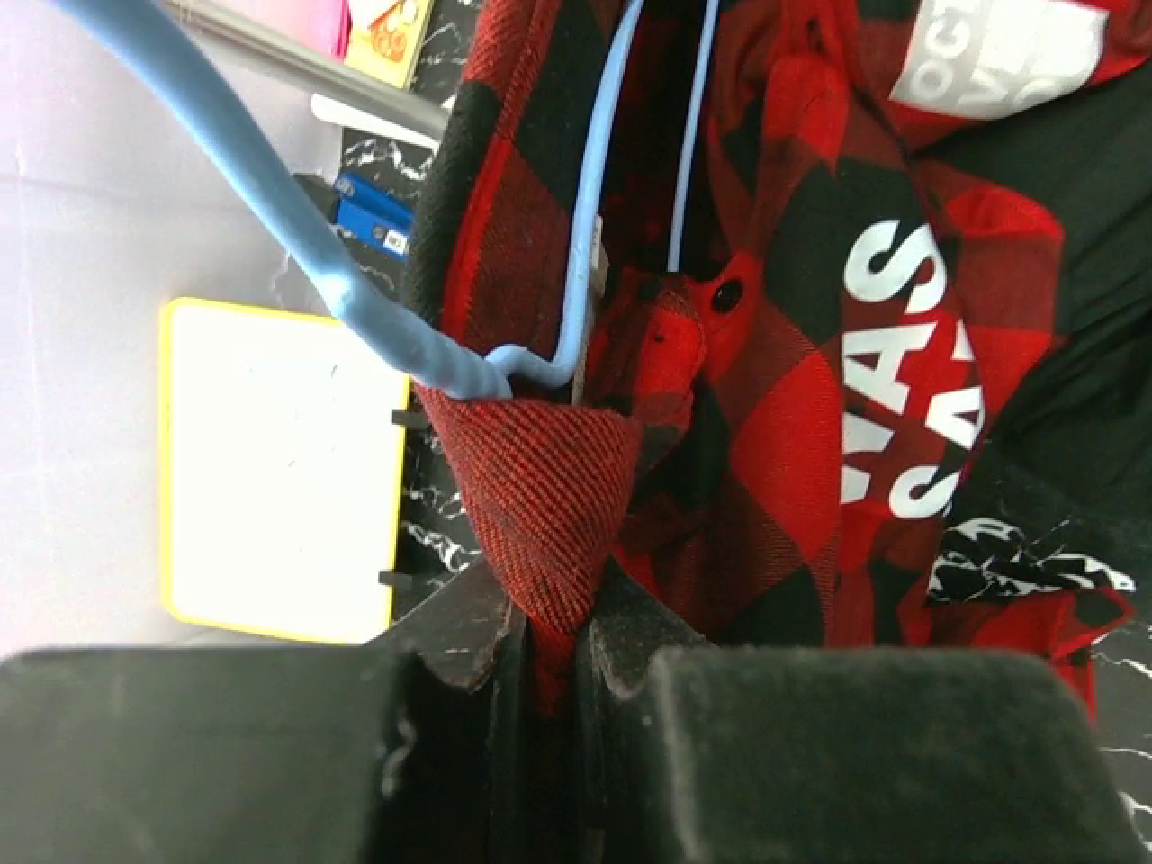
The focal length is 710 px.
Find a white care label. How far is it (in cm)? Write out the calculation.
Position in the image: (985, 58)
Edges: (906, 59), (1098, 59)
Apparent size = 1098 - 906 = 192 px
Physical size ≈ 7.1 cm
Distance from the camera = focal length × physical size / apparent size = 710 × 7.1 / 192 = 26.3 cm
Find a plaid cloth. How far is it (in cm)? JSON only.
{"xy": [794, 396], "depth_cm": 17.9}
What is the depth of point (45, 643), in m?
0.585
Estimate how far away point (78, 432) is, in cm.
55.9
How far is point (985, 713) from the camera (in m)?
0.032
